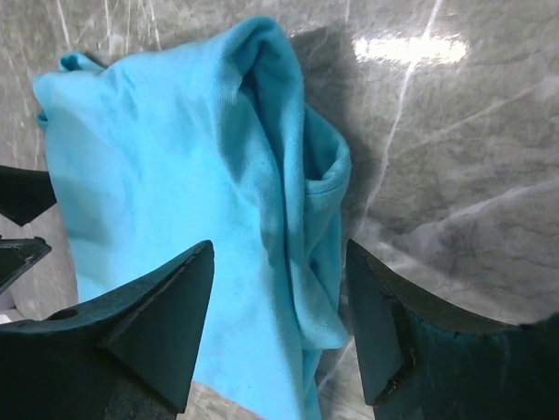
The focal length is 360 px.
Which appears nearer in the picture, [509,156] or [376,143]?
[509,156]

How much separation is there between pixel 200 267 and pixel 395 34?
4.22 inches

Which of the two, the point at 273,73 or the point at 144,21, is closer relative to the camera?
the point at 273,73

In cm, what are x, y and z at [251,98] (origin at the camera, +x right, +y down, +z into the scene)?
(-1.1, -4.4, 14.3)

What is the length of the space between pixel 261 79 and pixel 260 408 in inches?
7.10

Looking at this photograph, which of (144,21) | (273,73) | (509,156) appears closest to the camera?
(509,156)

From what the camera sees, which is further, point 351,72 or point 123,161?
point 123,161

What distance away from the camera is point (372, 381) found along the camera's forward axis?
9.8 centimetres

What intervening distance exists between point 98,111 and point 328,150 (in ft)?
0.514

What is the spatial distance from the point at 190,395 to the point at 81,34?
31.0cm

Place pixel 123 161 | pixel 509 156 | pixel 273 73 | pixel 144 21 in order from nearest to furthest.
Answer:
1. pixel 509 156
2. pixel 273 73
3. pixel 144 21
4. pixel 123 161

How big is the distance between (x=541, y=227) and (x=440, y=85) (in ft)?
0.191

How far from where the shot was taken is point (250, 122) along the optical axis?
0.140 m

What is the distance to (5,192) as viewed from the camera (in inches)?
12.61

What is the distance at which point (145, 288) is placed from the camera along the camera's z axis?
0.094 m

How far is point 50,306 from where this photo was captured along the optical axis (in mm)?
553

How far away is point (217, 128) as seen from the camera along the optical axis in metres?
0.136

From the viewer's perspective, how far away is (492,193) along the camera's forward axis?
0.400ft

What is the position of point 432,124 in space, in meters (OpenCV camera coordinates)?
(0.055, -0.030, 0.127)

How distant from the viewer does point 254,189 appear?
14.2 centimetres

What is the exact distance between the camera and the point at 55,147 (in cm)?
27.8

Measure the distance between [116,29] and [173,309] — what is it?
19.9 centimetres

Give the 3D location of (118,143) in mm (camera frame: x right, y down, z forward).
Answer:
(-101, -42, 230)
